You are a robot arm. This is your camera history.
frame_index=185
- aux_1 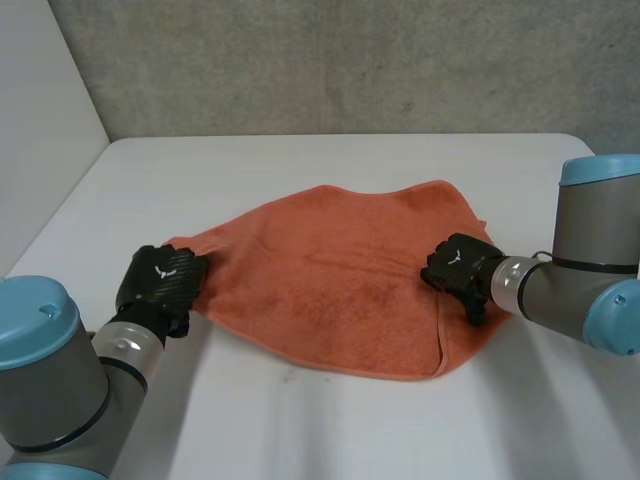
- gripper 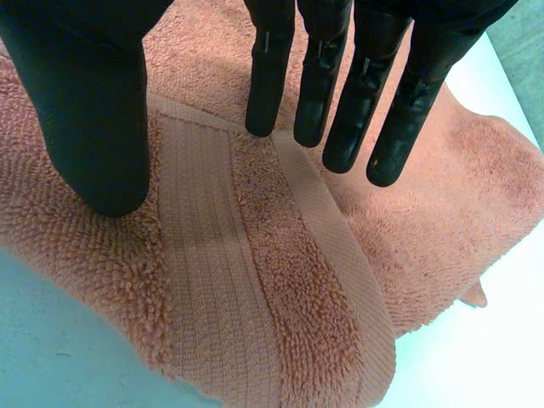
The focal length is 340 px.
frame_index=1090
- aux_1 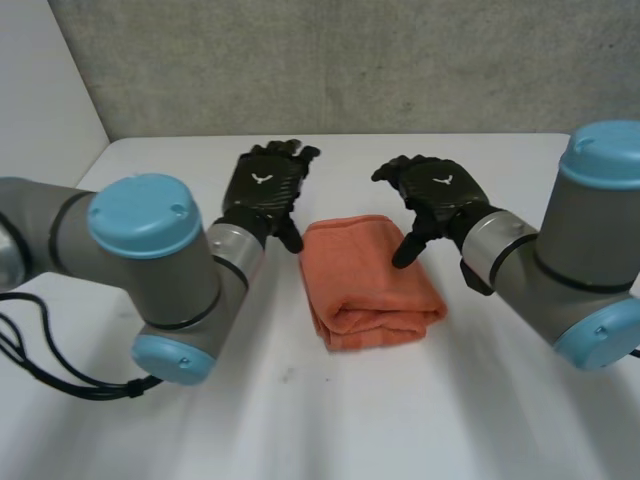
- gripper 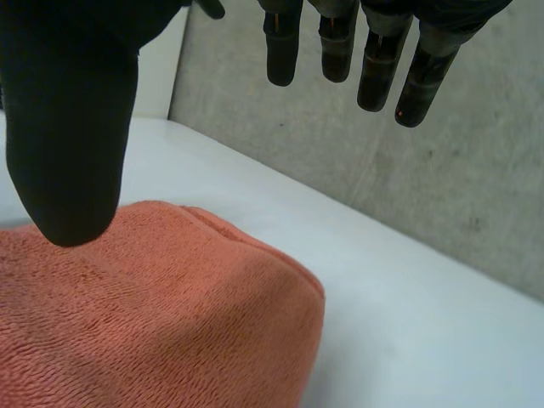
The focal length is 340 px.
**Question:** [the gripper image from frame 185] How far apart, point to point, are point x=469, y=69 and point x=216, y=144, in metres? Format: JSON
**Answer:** {"answer_m": 0.433}

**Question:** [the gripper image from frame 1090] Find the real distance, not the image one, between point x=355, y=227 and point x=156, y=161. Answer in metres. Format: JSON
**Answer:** {"answer_m": 0.363}

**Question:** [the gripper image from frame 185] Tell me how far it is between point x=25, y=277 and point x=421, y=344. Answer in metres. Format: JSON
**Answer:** {"answer_m": 0.200}

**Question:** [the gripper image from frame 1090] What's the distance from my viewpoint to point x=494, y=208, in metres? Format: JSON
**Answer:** {"answer_m": 0.535}

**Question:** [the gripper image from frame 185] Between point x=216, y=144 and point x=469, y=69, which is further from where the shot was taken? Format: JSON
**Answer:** {"answer": "point x=469, y=69"}

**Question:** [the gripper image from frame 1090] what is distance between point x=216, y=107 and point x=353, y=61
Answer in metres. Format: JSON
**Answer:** {"answer_m": 0.364}

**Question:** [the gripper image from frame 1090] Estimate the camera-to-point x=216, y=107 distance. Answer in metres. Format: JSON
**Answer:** {"answer_m": 0.845}

